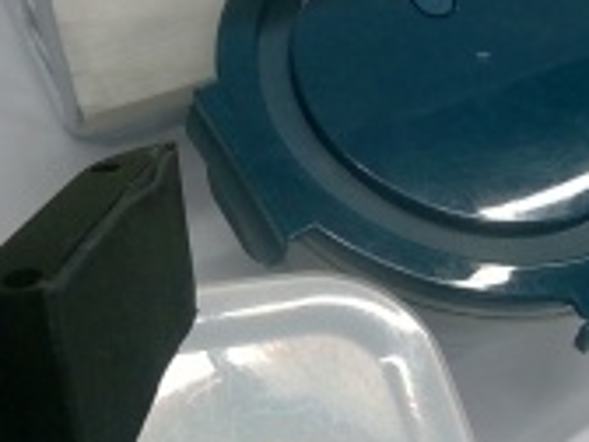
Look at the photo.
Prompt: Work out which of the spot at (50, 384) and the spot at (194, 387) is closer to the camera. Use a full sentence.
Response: Of the two, the spot at (50, 384) and the spot at (194, 387), the one nearest the camera is the spot at (50, 384).

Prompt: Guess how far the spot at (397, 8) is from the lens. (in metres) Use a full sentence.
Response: The z-distance from the camera to the spot at (397, 8) is 0.215 metres.

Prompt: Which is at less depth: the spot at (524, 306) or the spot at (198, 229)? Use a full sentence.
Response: Of the spot at (524, 306) and the spot at (198, 229), the camera is closer to the spot at (524, 306).

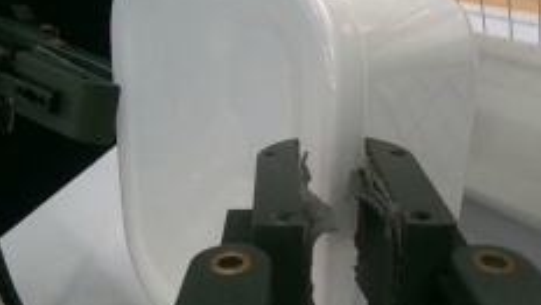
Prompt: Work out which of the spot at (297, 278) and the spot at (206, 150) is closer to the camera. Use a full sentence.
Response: Of the two, the spot at (297, 278) and the spot at (206, 150), the one nearest the camera is the spot at (297, 278).

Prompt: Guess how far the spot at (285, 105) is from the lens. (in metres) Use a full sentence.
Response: The z-distance from the camera to the spot at (285, 105) is 0.124 metres.

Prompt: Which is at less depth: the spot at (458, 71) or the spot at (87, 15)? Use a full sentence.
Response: Of the spot at (458, 71) and the spot at (87, 15), the camera is closer to the spot at (458, 71).

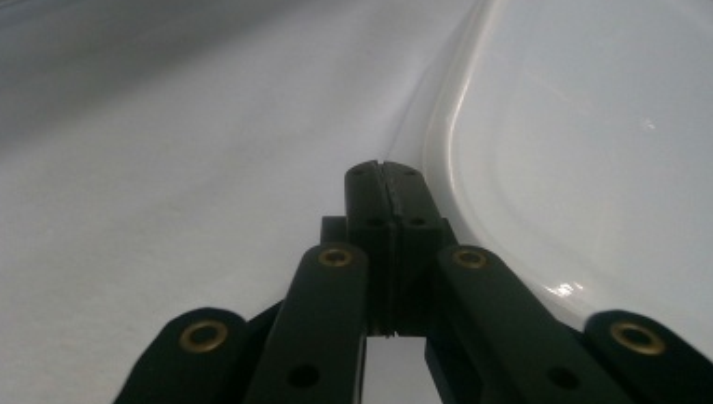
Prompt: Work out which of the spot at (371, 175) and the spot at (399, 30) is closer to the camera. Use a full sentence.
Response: Of the two, the spot at (371, 175) and the spot at (399, 30), the one nearest the camera is the spot at (371, 175).

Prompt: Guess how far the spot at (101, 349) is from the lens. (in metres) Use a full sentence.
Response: The z-distance from the camera to the spot at (101, 349) is 0.111 metres.

